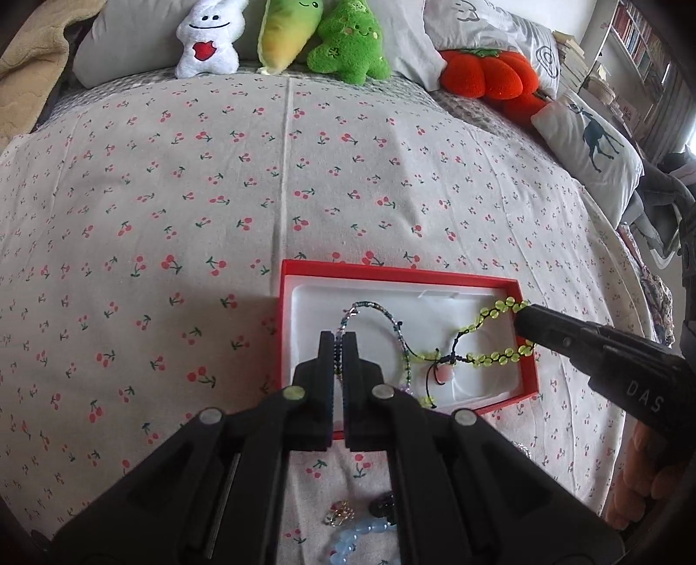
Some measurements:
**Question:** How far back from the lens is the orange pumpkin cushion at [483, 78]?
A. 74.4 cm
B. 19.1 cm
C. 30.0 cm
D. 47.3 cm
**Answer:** D. 47.3 cm

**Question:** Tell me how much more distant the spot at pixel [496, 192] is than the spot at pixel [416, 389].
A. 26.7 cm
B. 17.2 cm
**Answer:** B. 17.2 cm

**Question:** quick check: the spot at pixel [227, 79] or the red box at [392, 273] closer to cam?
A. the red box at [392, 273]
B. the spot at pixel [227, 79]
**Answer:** A. the red box at [392, 273]

